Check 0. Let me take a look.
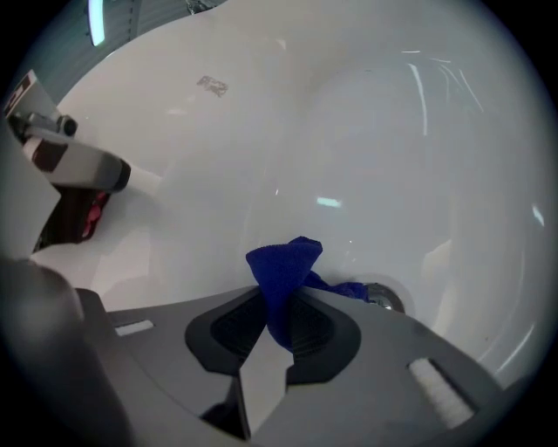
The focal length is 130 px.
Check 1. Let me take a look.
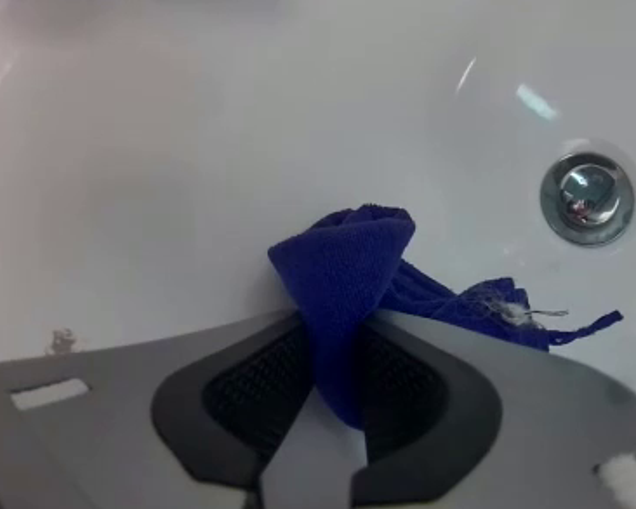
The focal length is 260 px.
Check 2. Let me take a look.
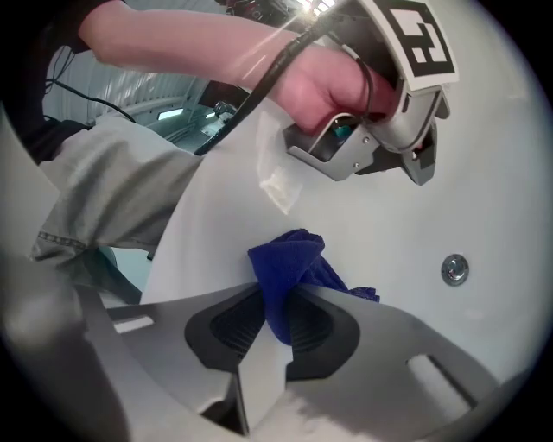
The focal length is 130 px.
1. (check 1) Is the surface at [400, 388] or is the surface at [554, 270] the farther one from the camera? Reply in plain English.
Between the surface at [400, 388] and the surface at [554, 270], the one lying at greater depth is the surface at [554, 270].
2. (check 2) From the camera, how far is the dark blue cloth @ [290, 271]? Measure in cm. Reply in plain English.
In camera coordinates, the dark blue cloth @ [290, 271] has a depth of 9.6 centimetres.
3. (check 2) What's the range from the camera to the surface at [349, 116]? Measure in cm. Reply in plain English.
Seen from the camera, the surface at [349, 116] lies at a depth of 7.2 centimetres.
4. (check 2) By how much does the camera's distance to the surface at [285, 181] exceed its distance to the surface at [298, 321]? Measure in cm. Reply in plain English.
From the viewpoint, the surface at [285, 181] is farther than the surface at [298, 321] by approximately 8.1 centimetres.
